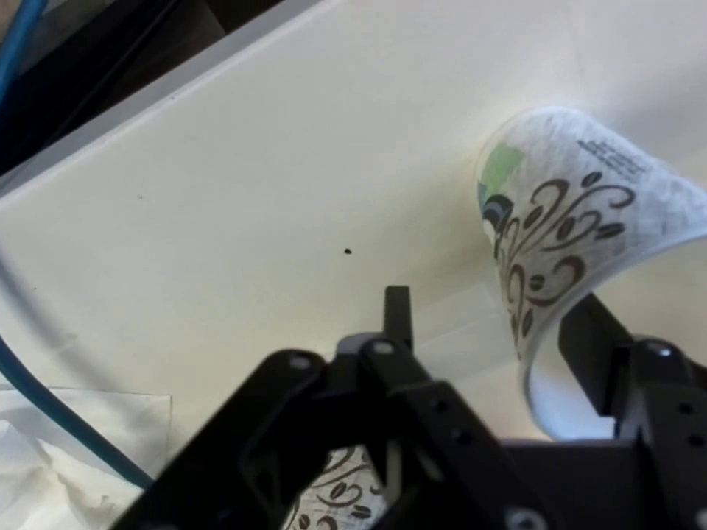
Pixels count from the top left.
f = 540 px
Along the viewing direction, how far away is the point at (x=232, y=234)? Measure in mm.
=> 247mm or so.
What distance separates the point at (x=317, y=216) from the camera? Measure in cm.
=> The camera is 24.4cm from the point at (x=317, y=216).
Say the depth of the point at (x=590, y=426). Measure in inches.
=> That's 6.5in.
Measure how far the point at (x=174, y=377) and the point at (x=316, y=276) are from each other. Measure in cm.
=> Around 10.3cm.
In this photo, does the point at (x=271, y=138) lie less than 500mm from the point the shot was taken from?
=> yes
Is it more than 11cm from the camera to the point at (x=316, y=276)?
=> yes
